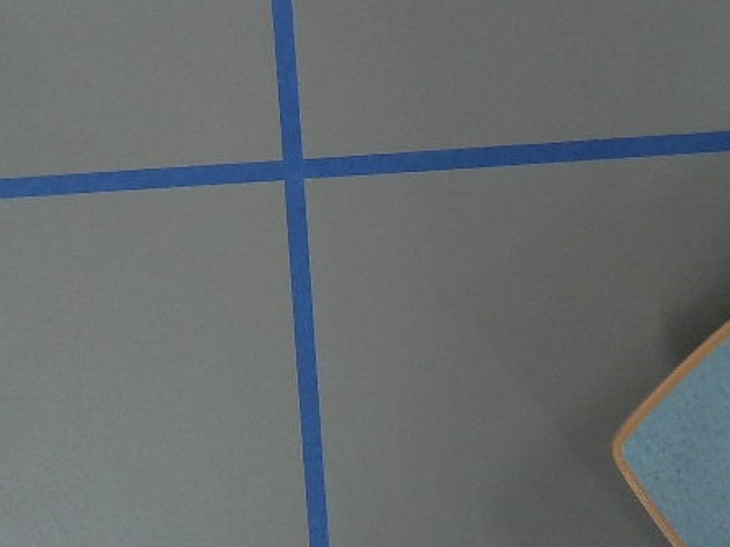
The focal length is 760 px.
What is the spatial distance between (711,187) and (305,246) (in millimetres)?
204

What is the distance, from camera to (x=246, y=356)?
15.33 inches

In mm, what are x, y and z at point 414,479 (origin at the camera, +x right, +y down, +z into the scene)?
(26, 105, 396)

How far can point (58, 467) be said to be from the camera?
39.6cm

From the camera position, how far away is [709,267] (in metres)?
0.383

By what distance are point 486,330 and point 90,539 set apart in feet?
0.762

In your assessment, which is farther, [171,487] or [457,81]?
[171,487]

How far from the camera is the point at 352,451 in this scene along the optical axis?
395mm

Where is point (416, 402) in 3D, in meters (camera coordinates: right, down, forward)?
(0.026, 0.065, 0.392)

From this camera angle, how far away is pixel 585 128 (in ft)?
1.231

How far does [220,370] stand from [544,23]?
9.36 inches

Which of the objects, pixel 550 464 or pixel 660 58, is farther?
pixel 550 464

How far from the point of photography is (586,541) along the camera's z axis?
39.9cm

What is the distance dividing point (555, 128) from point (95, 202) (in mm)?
234

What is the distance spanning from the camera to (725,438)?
13.07 inches

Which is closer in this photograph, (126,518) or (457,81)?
(457,81)

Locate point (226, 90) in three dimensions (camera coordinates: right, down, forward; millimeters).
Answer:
(-69, -91, 375)

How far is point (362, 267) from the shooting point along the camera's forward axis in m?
0.384

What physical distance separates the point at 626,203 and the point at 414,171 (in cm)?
10.6

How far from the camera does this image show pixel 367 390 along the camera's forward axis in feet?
1.284

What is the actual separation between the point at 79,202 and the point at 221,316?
3.63 inches
